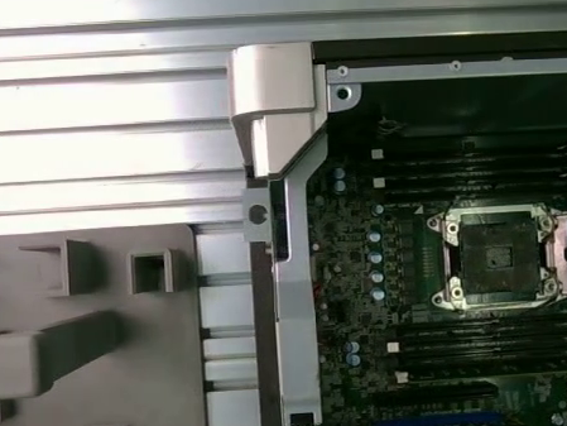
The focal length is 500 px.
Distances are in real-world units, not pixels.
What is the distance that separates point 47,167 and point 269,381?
230 mm

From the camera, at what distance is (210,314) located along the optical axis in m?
0.371

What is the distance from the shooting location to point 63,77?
386mm

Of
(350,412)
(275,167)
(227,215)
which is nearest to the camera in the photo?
(275,167)

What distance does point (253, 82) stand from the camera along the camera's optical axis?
21.7 cm

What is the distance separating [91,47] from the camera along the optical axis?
1.276 feet

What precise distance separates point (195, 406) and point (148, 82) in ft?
0.803

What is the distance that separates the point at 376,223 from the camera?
36.0cm

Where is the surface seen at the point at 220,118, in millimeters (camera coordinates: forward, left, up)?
(385, 48, 71)

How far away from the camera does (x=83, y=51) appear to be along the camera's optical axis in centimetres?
38.8

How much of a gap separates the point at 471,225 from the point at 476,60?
16.7cm

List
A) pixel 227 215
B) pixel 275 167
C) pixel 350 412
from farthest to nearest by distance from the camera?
pixel 227 215
pixel 350 412
pixel 275 167

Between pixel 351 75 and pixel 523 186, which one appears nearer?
pixel 351 75

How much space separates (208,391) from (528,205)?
0.889 ft

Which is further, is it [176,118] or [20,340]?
[176,118]

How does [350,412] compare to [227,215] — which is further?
[227,215]

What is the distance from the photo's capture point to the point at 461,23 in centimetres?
39.5

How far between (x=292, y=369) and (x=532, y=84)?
17.3 cm

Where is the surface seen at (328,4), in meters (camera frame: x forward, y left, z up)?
(0.395, -0.035, 0.159)

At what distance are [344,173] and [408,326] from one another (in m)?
0.117

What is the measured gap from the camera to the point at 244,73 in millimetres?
218

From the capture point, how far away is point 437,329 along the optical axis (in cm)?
35.2

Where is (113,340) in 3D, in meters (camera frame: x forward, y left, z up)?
(0.359, 0.124, -0.093)
